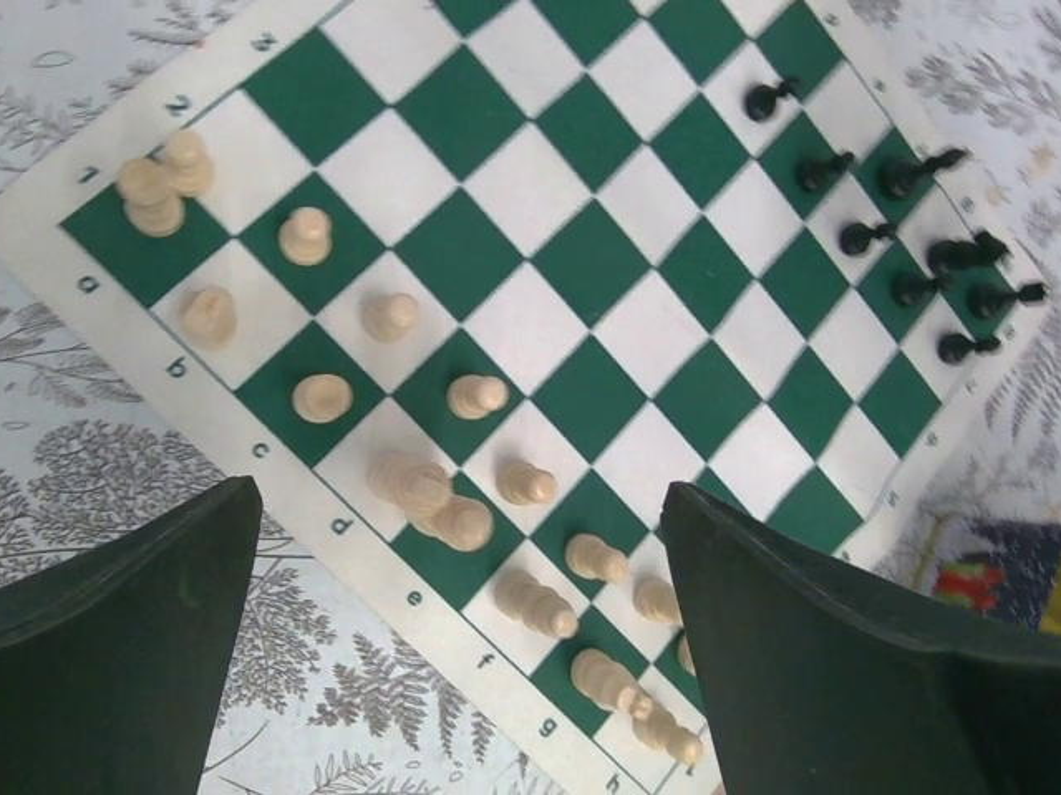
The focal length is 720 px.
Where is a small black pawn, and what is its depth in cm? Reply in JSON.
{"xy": [859, 236], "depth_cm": 31.1}
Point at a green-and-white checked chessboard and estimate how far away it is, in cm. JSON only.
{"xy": [521, 144], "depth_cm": 27.0}
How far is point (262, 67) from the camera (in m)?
0.242
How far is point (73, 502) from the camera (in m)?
0.222
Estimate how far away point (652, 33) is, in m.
0.289
